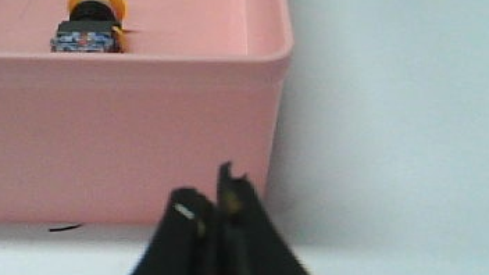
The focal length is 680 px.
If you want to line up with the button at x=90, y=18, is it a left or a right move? left
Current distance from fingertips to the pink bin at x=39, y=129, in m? 0.191
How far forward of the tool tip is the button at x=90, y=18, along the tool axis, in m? 0.314
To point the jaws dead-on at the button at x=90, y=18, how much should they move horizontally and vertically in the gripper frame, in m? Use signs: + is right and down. (-0.075, 0.062)
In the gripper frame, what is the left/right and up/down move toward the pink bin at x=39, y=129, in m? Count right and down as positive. (-0.073, 0.064)
